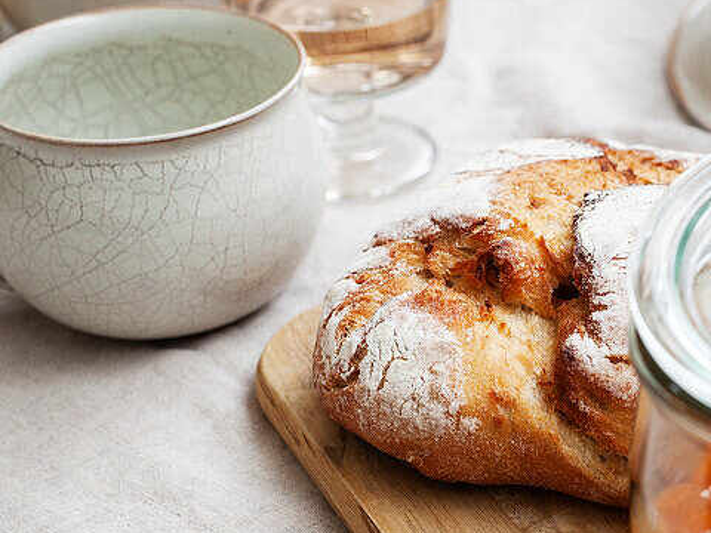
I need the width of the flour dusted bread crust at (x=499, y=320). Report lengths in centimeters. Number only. 9.6
